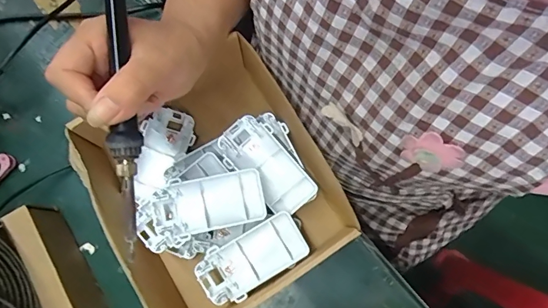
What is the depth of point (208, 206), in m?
0.35
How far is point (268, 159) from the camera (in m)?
0.37
